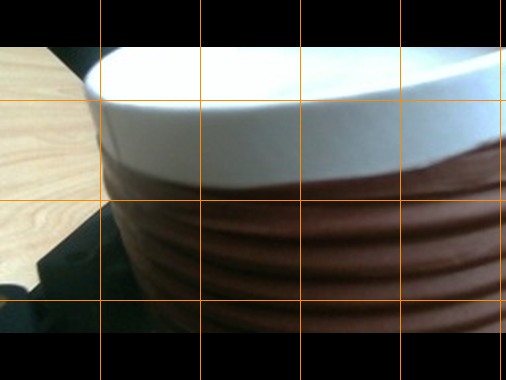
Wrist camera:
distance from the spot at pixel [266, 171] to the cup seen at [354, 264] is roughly 14 millimetres
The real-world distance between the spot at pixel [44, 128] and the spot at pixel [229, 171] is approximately 382 millimetres.
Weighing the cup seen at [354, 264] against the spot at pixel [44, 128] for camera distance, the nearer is the cup seen at [354, 264].
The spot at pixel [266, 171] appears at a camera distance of 46 millimetres.
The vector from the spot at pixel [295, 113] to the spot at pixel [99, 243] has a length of 47 millimetres.
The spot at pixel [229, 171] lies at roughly 48 millimetres from the camera.
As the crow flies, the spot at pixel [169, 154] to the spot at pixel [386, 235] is 26 millimetres.
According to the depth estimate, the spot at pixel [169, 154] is 51 millimetres from the camera.
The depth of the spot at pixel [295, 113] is 42 millimetres.
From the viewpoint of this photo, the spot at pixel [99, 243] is 75 millimetres away.
